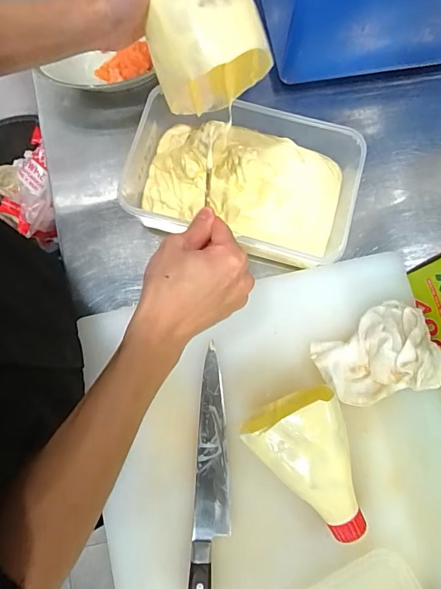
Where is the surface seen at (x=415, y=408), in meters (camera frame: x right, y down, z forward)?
(0.217, 0.127, 0.451)

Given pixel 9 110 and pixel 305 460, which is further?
pixel 9 110

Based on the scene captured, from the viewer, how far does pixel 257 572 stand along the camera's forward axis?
40.3 centimetres

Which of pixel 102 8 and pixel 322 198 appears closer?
pixel 102 8

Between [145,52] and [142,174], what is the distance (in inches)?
6.71

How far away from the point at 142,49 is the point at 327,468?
1.771 feet

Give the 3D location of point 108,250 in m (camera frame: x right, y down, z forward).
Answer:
(-0.141, -0.055, 0.506)

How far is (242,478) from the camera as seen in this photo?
0.45 meters

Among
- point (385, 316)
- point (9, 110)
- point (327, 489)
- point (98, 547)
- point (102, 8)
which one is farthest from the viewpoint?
point (98, 547)

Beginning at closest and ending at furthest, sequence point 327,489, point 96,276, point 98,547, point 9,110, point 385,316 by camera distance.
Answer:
point 327,489 → point 385,316 → point 96,276 → point 9,110 → point 98,547

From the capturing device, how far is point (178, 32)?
324 millimetres

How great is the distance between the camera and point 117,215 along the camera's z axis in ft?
1.69

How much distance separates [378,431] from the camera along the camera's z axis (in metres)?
0.45

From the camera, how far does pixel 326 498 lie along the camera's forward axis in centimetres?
38.7

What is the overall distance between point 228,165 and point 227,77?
0.11 meters

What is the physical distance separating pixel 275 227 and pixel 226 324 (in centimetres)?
12.4

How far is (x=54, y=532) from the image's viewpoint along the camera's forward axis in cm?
25.9

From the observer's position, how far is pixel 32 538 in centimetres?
25.0

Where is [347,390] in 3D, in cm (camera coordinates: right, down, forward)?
(14.2, 10.8, 45.3)

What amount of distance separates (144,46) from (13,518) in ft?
1.76

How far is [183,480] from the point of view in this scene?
0.42 metres

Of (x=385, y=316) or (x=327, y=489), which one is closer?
(x=327, y=489)

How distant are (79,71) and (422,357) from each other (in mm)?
551
